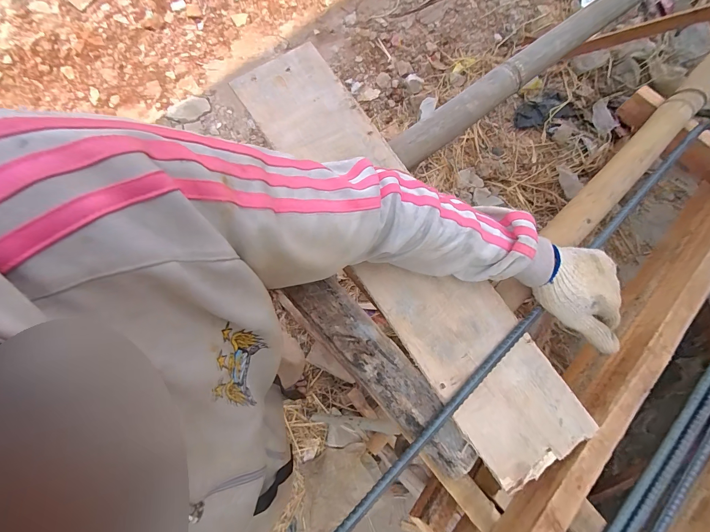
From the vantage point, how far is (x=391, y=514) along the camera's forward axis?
47.98 inches

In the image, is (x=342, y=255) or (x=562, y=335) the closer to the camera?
(x=342, y=255)

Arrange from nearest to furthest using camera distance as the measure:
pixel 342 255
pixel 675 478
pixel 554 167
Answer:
pixel 342 255, pixel 675 478, pixel 554 167

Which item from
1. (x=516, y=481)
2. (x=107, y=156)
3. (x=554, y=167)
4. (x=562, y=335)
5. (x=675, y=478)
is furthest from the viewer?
(x=554, y=167)

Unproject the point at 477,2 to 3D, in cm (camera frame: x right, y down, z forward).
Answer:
(78.9, -169.7, 212.8)

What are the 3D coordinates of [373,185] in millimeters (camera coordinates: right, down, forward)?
(19, -80, 327)

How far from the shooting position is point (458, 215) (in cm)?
37.9

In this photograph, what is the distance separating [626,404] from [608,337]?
0.096 m

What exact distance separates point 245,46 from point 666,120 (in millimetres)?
2195

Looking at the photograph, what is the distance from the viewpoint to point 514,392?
42.0 centimetres

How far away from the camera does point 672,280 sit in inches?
20.64

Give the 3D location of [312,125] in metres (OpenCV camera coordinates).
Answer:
(-0.068, -0.224, 0.527)

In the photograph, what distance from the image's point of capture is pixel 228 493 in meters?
0.279

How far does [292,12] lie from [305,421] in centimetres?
237.5

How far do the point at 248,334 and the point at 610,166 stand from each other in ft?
2.086

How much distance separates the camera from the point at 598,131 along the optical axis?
1.760 metres

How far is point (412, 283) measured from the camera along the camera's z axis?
458mm

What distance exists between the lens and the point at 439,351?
1.433 ft

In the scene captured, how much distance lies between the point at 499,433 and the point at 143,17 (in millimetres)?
2795

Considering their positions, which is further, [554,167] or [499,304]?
[554,167]

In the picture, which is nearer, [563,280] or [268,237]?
[268,237]

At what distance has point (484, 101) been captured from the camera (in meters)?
0.581

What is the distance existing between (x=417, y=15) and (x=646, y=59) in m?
1.324
